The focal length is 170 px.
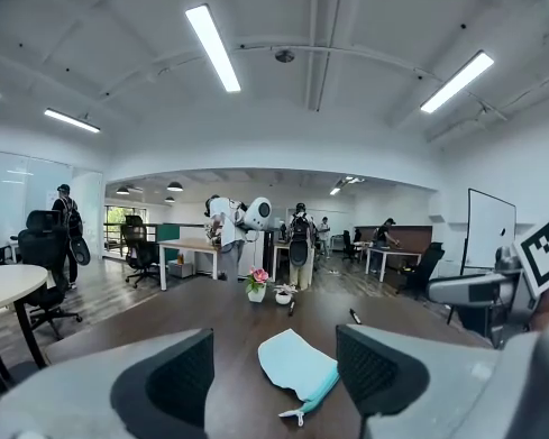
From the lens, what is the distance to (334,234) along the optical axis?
16.968 ft

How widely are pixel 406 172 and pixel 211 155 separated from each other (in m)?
3.622

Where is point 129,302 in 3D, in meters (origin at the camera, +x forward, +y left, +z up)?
(1.607, 1.868, -0.998)

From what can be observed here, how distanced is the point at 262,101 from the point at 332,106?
4.313 ft

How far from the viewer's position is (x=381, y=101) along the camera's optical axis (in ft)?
7.905

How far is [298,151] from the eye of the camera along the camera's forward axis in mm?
2912

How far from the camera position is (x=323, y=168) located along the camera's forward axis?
2838mm

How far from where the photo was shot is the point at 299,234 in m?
2.677

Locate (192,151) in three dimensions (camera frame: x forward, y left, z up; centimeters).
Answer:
(314.3, 161.5, 139.9)

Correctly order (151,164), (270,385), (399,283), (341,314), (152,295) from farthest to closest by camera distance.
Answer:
(151,164) → (399,283) → (152,295) → (341,314) → (270,385)

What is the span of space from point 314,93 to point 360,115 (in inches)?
39.05

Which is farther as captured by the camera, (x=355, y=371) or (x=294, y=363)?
(x=294, y=363)

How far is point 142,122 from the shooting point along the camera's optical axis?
3320 millimetres

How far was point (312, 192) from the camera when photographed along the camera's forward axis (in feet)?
17.362

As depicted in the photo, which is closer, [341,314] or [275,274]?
[341,314]

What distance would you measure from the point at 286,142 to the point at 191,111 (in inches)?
85.15

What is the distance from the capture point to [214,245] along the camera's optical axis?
82.31 inches

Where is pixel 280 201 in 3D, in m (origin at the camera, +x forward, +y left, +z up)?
(5.353, -0.177, 0.570)

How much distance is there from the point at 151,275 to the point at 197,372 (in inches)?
128.93

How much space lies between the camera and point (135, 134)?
3339 millimetres

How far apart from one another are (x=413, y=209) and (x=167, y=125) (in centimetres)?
585.9

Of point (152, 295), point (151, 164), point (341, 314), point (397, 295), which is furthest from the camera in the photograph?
point (151, 164)

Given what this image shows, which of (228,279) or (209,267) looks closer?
(228,279)
